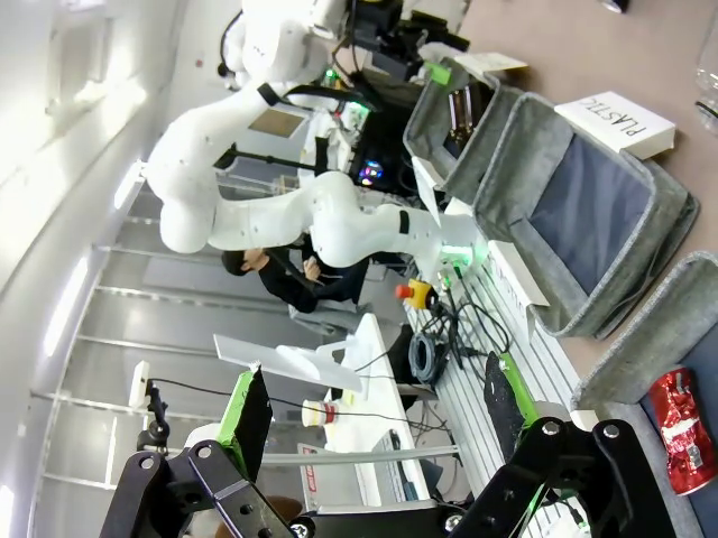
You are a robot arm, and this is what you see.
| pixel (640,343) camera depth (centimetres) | 35 |
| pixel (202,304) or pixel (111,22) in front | pixel (111,22) |
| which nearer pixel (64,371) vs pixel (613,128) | pixel (613,128) |
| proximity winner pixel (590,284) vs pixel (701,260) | pixel (701,260) |
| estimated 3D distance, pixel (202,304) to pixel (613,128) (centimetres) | 355 |
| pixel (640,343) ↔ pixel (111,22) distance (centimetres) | 371 |
